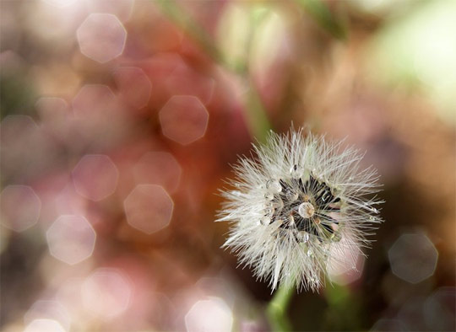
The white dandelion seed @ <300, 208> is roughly 25 mm across.
